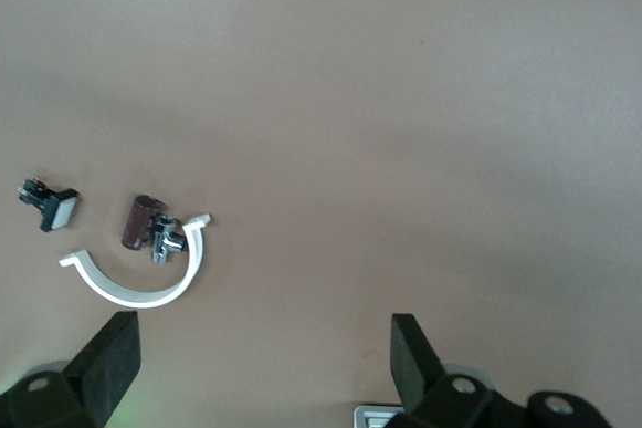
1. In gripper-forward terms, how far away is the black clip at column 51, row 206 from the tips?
33.3 cm
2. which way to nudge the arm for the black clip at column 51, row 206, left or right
Left
